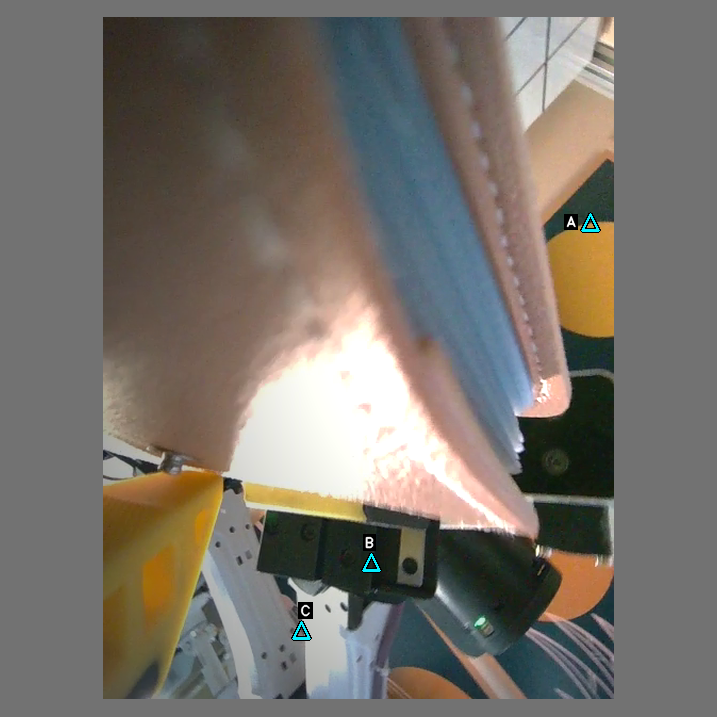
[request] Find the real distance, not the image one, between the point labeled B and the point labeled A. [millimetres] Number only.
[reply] 668
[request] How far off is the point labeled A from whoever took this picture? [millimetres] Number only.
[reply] 645
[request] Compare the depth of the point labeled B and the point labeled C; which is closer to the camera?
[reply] point labeled B
